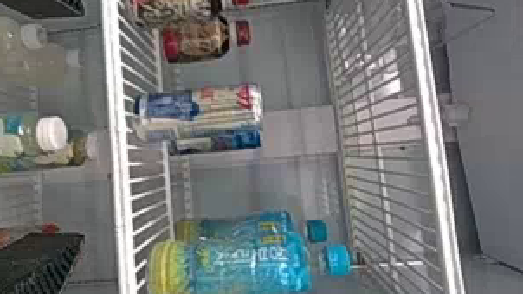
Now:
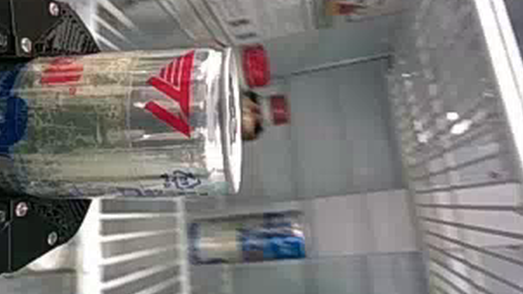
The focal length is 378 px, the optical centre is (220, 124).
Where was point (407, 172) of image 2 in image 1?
[334, 92]
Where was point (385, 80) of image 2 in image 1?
[323, 18]
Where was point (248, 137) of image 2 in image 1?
[216, 55]
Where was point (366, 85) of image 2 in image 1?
[307, 21]
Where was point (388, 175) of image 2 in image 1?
[319, 95]
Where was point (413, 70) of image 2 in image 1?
[346, 7]
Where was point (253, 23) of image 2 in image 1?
out of view
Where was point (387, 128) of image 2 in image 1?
[320, 57]
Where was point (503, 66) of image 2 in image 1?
out of view
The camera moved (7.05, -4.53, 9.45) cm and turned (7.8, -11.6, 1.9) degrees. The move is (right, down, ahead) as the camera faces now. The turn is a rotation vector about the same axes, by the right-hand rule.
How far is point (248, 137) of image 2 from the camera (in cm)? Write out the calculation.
Match in image 1: (216, 55)
Lens distortion: small
With the camera's turn undone = (216, 55) rotated by (-7.8, 11.6, -1.9) degrees = (292, 105)
Disparity in x = 292 - 248 = 44 px
Pixels from centre = 292 - 220 = 72 px
Depth = (focal length * move right - pixels from centre * move ahead) / disparity = (378 * 7.05 - 72 * 9.45) / 44 = (2664.9 - 680.4) / 44 = 1984.5 / 44 = 45.1 cm
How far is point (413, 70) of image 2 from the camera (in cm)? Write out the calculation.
Match in image 1: (346, 7)
Lens distortion: small
With the camera's turn undone = (346, 7) rotated by (-7.8, 11.6, -1.9) degrees = (429, 48)
Disparity in y = 48 - 70 = -22 px
Pixels from centre = 48 - 124 = -76 px
Depth = (focal length * move down - pixels from centre * move ahead) / disparity = (378 * (-4.53) - (-76) * 9.45) / (-22) = (-1712.34 - (-718.2)) / (-22) = -994.14 / (-22) = 45.2 cm
